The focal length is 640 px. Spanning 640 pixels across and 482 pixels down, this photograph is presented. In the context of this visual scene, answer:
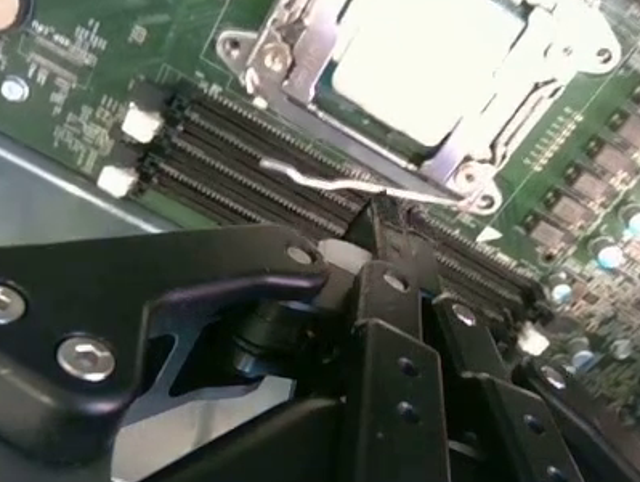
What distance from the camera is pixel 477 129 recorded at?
19.2cm

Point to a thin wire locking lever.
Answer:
(336, 185)

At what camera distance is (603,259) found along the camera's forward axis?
20.8 cm

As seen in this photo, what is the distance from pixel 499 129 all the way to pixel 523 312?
68mm

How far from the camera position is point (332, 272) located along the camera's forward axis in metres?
0.120

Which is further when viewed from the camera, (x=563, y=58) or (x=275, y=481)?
(x=563, y=58)

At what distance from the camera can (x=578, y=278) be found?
0.221m

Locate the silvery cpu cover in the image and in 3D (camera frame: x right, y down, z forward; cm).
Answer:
[287, 50], at (-0.9, -5.4, 18.5)

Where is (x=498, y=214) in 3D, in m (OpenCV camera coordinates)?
(0.060, -0.009, 0.212)

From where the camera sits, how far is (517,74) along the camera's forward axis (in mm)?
184

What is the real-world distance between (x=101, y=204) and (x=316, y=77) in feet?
0.268

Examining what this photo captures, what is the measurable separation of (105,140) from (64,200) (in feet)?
0.074

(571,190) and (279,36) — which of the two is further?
(571,190)

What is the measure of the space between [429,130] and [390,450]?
0.135m

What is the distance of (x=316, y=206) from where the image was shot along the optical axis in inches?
8.36

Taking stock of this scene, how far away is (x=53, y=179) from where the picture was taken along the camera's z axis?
20.7 centimetres

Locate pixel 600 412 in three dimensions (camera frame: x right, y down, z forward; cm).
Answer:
(5.0, 3.1, 11.1)

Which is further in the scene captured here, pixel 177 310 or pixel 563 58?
pixel 563 58

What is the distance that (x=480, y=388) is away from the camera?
0.320 ft
